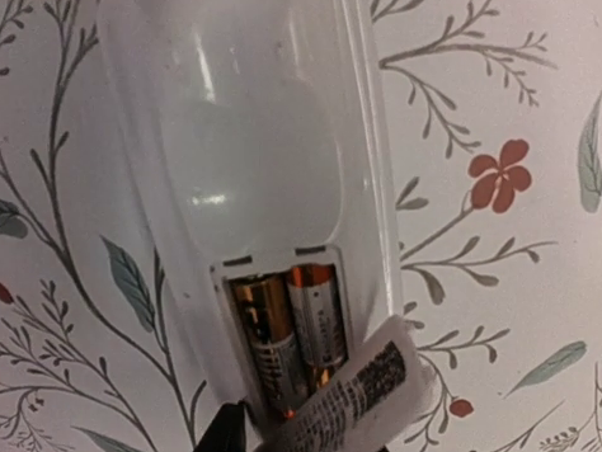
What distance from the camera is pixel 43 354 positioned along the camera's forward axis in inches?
4.54

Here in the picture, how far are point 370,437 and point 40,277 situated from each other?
0.093 m

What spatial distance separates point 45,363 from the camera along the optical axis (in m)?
0.117

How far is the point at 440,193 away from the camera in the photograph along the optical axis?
9.7 centimetres

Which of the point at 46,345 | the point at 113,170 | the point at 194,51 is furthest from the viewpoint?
the point at 46,345

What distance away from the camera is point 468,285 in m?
0.107

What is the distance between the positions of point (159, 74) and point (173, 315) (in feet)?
0.218

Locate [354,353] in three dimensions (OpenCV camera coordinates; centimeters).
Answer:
(1.1, 2.7, 8.9)

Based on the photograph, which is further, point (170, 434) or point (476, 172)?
point (170, 434)

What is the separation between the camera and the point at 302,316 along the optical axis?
0.278ft

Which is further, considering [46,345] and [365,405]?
[46,345]

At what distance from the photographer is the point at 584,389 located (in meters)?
0.130

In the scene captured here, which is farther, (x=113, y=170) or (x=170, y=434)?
(x=170, y=434)

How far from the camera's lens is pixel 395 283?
0.348ft

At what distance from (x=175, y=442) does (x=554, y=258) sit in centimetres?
13.1

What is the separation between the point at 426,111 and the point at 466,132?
11mm

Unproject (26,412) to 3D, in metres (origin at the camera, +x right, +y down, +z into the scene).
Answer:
(-0.100, 0.070, 0.128)

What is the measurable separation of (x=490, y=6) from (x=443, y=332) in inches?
3.29

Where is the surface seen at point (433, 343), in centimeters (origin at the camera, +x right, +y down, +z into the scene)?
(3.7, 3.3, 11.5)

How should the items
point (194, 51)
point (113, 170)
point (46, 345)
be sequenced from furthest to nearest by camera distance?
1. point (46, 345)
2. point (113, 170)
3. point (194, 51)

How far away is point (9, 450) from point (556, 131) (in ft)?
0.743

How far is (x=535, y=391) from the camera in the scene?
0.127m

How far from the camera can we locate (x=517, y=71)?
85 mm
